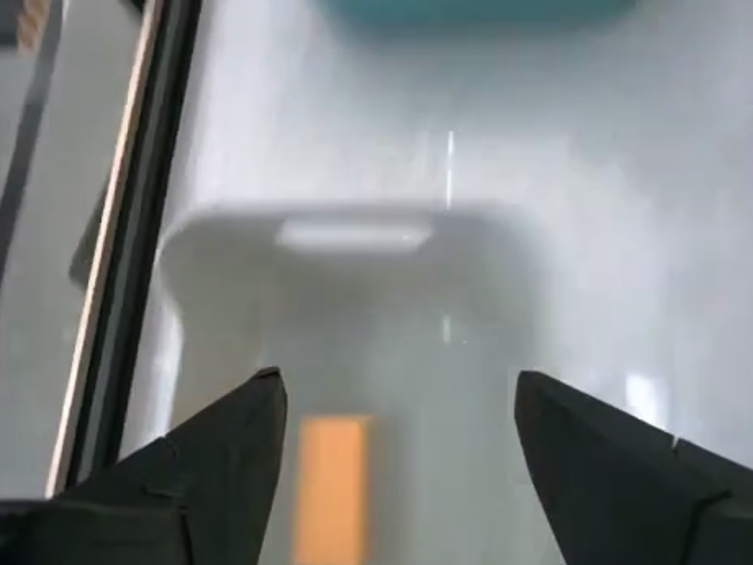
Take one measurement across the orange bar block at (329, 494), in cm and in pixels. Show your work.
Real span ≈ 2.9 cm
Edge pixels: (299, 494), (366, 495)
Span in pixels = √((366 − 299)² + (495 − 494)²) = 67 px
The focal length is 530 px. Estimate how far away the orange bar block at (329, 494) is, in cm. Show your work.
Depth = focal length × real span / span in pixels = 530 × 2.9 / 67 = 22.9 cm
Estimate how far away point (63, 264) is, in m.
1.437
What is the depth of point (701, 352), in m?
0.221
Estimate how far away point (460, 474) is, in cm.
23.2
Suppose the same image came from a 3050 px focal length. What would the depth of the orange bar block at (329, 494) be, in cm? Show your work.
Depth = focal length × real span / span in pixels = 3050 × 2.9 / 67 = 132.0 cm
